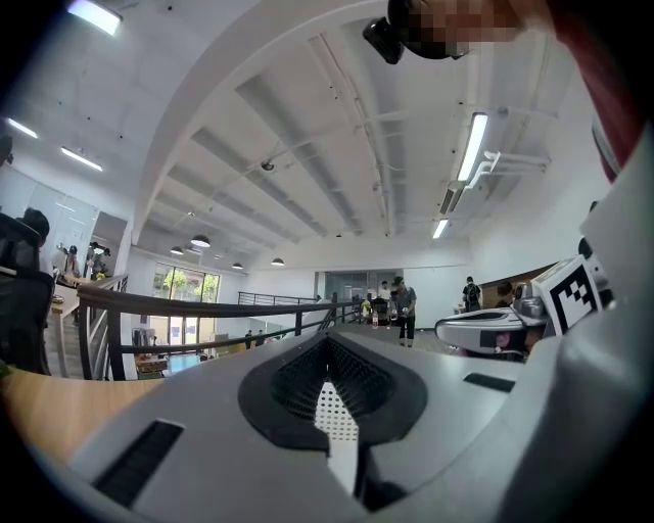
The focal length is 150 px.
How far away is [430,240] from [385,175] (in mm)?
3599

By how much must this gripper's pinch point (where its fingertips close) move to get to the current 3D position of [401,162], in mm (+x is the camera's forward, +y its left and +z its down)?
(2371, -1430, -1845)

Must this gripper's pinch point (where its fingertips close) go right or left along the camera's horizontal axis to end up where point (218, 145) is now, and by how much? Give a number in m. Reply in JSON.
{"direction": "left", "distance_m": 2.160}

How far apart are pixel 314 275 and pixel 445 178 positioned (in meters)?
5.546

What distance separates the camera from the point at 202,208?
4.333 m

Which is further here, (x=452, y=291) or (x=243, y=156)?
(x=452, y=291)

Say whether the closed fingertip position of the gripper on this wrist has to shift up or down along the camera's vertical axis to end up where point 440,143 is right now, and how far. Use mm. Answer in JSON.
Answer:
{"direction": "up", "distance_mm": 1934}

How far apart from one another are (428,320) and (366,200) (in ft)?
14.319

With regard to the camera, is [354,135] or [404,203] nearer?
[354,135]

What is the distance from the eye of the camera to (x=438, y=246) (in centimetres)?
479.4

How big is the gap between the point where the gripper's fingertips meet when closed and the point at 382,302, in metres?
5.016

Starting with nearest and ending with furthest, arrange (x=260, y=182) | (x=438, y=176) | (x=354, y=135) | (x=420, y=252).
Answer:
(x=354, y=135), (x=438, y=176), (x=260, y=182), (x=420, y=252)

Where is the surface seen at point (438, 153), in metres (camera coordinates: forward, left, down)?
(2.037, -2.000, -1.825)

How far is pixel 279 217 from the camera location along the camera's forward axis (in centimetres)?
533.6

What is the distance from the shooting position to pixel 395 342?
1.158 metres

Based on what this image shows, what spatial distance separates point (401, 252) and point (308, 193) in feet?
12.772

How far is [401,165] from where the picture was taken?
2557 millimetres

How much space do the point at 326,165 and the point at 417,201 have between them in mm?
2472

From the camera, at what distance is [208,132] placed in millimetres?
1991

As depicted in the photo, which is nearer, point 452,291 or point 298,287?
point 452,291

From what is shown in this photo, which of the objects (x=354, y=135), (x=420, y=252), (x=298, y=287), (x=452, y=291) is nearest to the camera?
(x=354, y=135)

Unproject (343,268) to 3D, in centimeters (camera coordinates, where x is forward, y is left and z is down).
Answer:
(616.5, -75.2, 44.5)

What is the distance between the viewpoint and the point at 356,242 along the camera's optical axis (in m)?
6.216

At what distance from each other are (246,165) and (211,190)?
160.2 cm

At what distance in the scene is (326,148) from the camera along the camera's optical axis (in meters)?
2.510

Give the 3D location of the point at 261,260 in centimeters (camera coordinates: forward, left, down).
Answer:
(797.7, 347.2, 20.9)

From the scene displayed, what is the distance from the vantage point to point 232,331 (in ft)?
24.397
